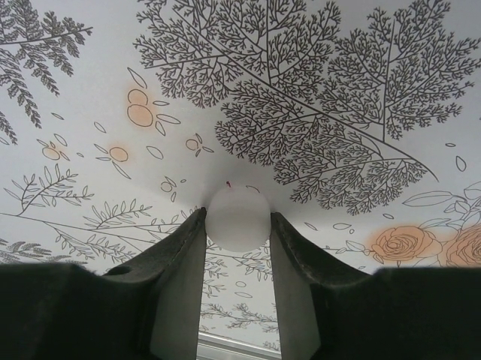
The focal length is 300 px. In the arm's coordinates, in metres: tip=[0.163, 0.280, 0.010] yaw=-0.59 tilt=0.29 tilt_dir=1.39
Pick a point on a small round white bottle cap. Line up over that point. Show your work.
Small round white bottle cap: pixel (238, 217)
Going straight down, the gripper lands at: (238, 216)
Error right in the picture ≈ 0.002 m
Error up in the picture ≈ 0.009 m
Picture right, in the arm's axes = (cos(yaw), sin(yaw)) = (cos(-0.59), sin(-0.59)) = (0.831, -0.556)
Picture up, in the arm's axes = (-sin(yaw), cos(yaw)) = (0.556, 0.831)
Move = error right × picture right + error up × picture up = 0.002 × (0.831, -0.556) + 0.009 × (0.556, 0.831) = (0.007, 0.006) m
Goal = tip + move = (0.163, 0.280) + (0.007, 0.006) = (0.170, 0.286) m
Distance to move = √(0.007² + 0.006²) = 0.009 m
Lined up before the move (within 0.02 m)? 0.009 < 0.02, so yes
